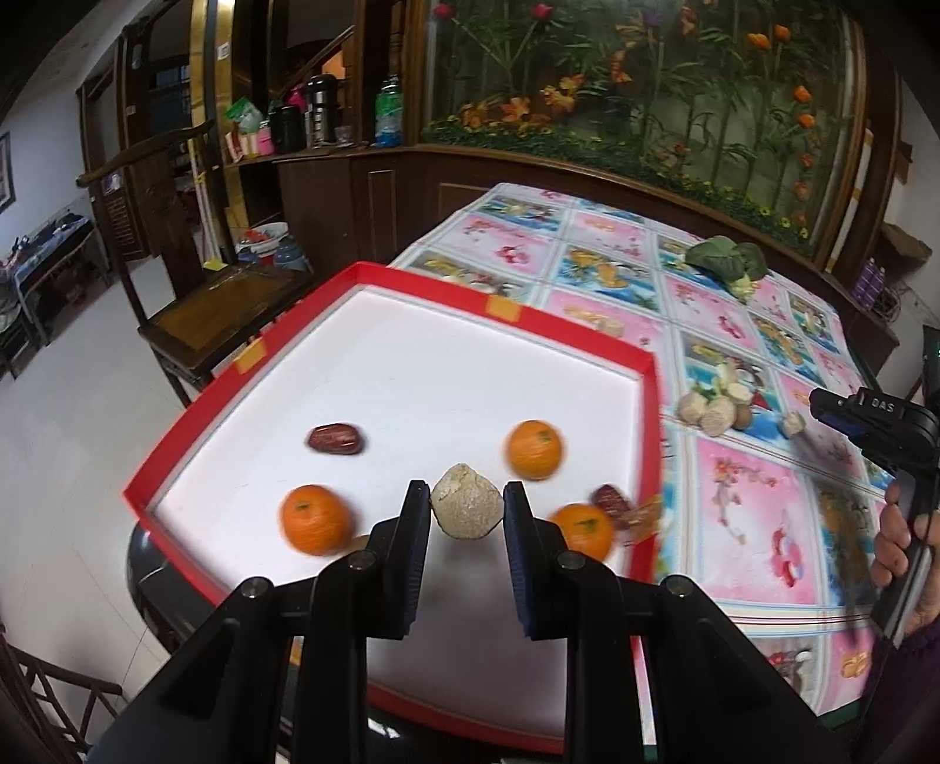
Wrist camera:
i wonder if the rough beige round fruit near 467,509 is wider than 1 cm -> yes
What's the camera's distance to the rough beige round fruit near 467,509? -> 4.4 in
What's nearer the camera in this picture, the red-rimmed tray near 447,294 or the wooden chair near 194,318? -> the red-rimmed tray
